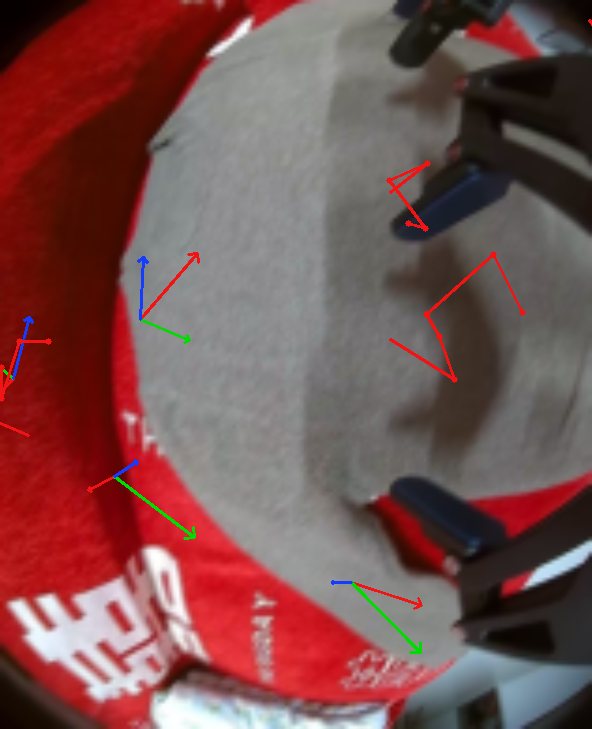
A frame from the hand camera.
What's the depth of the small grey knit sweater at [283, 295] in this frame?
16.6 cm.
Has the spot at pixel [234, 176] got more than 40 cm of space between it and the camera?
Nope.
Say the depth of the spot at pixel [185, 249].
18.3 cm.
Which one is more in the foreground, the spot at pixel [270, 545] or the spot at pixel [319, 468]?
The spot at pixel [319, 468].
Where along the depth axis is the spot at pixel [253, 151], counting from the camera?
16.1 cm.
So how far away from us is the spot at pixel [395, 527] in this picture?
17.1 cm.
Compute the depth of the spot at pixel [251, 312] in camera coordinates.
17.2 cm.
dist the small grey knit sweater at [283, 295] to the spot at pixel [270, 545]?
19.3 cm.
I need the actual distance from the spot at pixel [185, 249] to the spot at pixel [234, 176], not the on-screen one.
6.6 cm.
